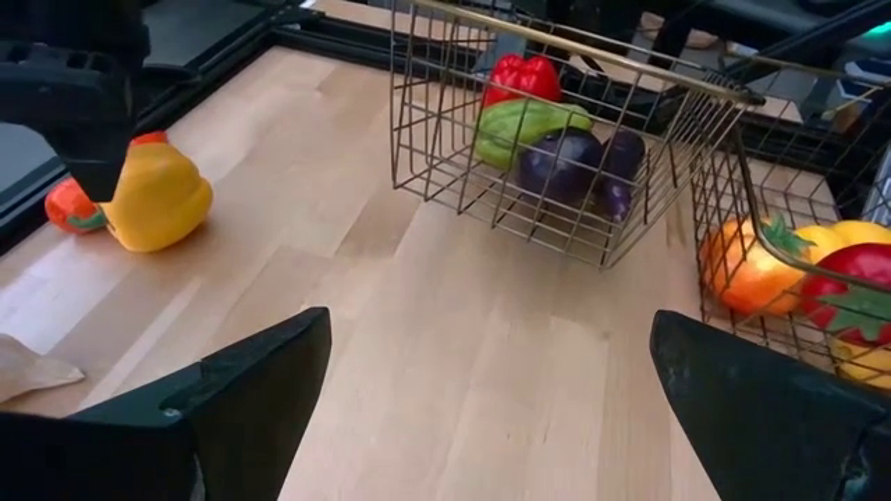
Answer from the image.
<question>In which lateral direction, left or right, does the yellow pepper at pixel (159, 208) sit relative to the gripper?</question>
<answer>left</answer>
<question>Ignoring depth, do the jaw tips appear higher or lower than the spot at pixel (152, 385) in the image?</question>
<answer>higher</answer>
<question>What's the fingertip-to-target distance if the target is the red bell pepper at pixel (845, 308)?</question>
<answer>about 33.4 cm</answer>
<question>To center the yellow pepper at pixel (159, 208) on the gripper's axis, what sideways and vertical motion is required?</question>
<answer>left: 23.2 cm; down: 2.8 cm</answer>
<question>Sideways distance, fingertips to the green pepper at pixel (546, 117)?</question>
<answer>right: 6.4 cm</answer>
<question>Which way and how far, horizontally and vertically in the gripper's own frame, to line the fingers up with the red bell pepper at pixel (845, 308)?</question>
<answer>right: 26.5 cm; down: 8.6 cm</answer>
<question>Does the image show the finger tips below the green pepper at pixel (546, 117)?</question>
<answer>yes</answer>
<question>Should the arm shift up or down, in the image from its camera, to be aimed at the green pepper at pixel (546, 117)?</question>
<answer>up</answer>
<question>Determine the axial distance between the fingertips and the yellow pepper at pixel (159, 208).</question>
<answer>about 23.5 cm</answer>
